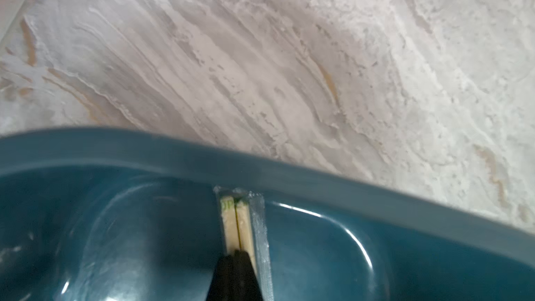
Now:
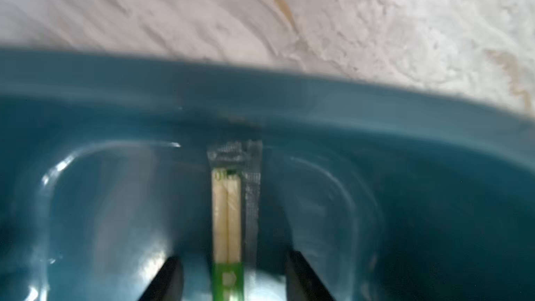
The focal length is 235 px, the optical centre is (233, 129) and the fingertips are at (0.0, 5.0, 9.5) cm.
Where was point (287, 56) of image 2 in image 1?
[328, 124]
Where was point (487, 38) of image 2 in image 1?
[475, 136]
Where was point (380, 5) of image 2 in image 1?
[402, 97]
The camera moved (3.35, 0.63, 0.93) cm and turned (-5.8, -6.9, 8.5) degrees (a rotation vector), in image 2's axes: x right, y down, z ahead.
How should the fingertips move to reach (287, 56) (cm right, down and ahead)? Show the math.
Same point in image 1: (328, 124)
Lens distortion: small
Without the rotation = (328, 124) rotated by (5.8, 6.9, -8.5) degrees = (360, 82)
Shift in x = 360 - 287 = 73 px
Pixels from centre = 360 - 233 = 127 px
Depth = (focal length · move right - pixels from centre · move ahead) / shift = (235 · 3.35 - 127 · 0.93) / 73 = (787.25 - 118.11) / 73 = 669.14 / 73 = 9.2 cm
Right of the camera = (x - centre x) · depth / focal length = (287 - 233) · 9.2 / 235 = 2.1 cm
Down from the camera = (y - centre y) · depth / focal length = (56 - 129) · 9.2 / 235 = -2.9 cm
Offset = (right, down, depth) - fingertips = (2.1, -2.9, 9.2) - (0.0, 5.0, 9.5) = (2.1, -7.9, -0.3) cm
Between the fingers? no
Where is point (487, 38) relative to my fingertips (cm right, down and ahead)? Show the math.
Same point in image 1: (475, 136)
Lens distortion: small
Without the rotation = (475, 136) rotated by (5.8, 6.9, -8.5) degrees = (541, 67)
Shift in x = 541 - 487 = 54 px
Pixels from centre = 541 - 233 = 308 px
Depth = (focal length · move right - pixels from centre · move ahead) / shift = (235 · 3.35 - 308 · 0.93) / 54 = (787.25 - 286.44) / 54 = 500.81 / 54 = 9.3 cm
Right of the camera ≈ 10.0 cm
Down from the camera ≈ -3.4 cm
Offset = (right, down, depth) - fingertips = (10.0, -3.4, 9.3) - (0.0, 5.0, 9.5) = (10.0, -8.4, -0.2) cm
Between the fingers? no
